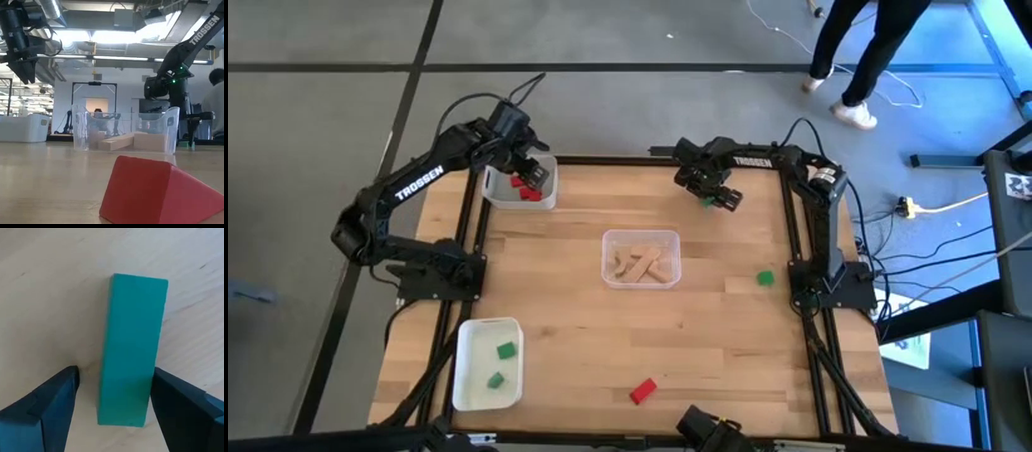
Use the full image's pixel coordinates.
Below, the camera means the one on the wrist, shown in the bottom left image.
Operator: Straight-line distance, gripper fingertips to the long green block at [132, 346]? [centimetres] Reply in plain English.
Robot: Straight-line range from the fingertips to the long green block at [132, 346]: 2.6 centimetres.
